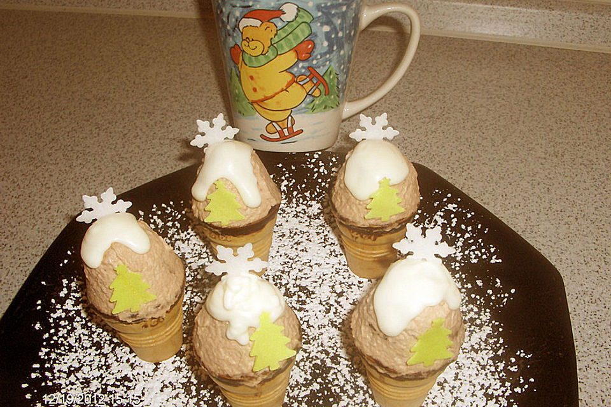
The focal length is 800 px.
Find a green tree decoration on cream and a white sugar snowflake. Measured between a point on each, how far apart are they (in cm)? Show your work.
Green tree decoration on cream: at (269, 344), depth ≈ 36.0 cm
White sugar snowflake: at (236, 261), depth ≈ 36.9 cm
Difference in the image plane ≈ 4.1 cm
Depth difference = 36.9 - 36.0 = 0.9 cm
Distance = √(difference in the image plane² + depth difference²) = √(4.1² + 0.9²) = 4.2 cm
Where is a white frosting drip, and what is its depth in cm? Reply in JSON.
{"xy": [412, 292], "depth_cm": 35.8}
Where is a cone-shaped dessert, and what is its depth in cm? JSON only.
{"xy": [133, 278], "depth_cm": 38.2}
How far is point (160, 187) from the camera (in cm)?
47.8
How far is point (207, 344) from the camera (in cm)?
37.2
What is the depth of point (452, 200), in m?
0.465
